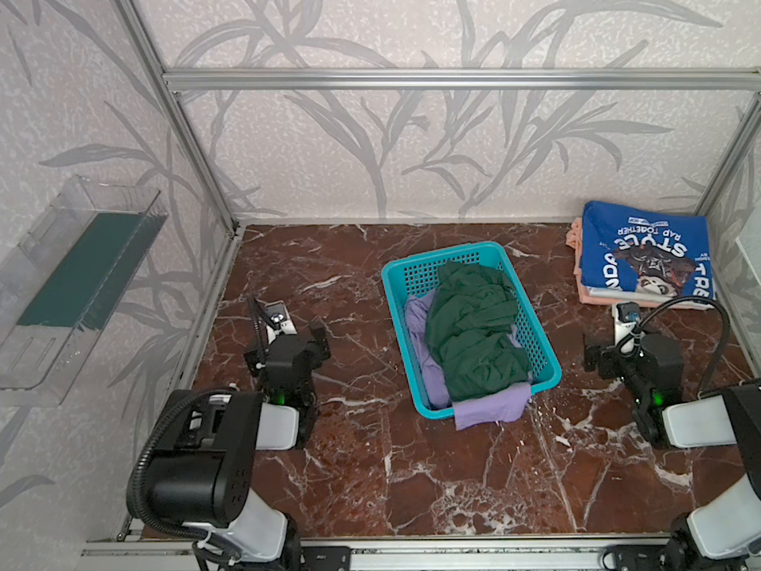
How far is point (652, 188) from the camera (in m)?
1.221
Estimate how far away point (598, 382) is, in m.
0.964
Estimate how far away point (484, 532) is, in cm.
79.2
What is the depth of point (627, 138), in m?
1.113
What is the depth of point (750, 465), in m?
0.502
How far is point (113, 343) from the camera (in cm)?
85.6
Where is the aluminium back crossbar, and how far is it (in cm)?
(720, 79), 96.1 cm
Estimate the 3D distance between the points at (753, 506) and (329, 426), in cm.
66.4
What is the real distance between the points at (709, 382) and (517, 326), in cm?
36.1
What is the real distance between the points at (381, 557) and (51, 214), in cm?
71.6
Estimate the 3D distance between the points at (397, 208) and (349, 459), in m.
0.629
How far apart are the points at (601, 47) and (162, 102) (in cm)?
87.1
